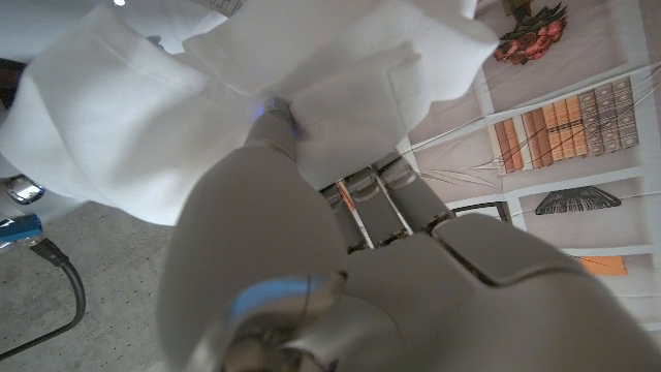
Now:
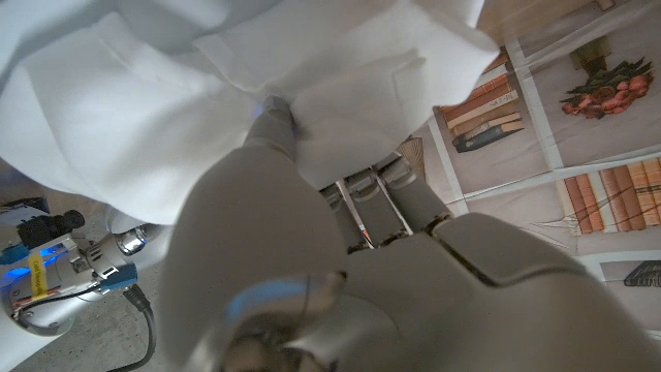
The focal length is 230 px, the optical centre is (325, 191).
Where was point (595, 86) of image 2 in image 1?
[521, 32]
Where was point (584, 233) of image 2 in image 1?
[508, 172]
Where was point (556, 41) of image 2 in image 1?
out of view
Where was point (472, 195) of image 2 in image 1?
[419, 146]
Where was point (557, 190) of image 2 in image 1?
[488, 135]
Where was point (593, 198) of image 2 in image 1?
[516, 140]
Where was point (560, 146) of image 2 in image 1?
[492, 92]
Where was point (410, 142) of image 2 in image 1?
hidden
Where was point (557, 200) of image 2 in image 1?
[488, 145]
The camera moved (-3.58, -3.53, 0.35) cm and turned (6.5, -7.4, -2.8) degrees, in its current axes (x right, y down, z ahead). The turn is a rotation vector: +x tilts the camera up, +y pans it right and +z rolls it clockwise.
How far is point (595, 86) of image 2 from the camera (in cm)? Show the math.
In image 1: (521, 32)
Lens distortion: small, but non-square pixels can throw off triangulation
Depth by eye ≈ 37.5 cm
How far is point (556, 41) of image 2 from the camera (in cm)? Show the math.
In image 1: out of view, so can't triangulate
Depth by eye ≈ 39.2 cm
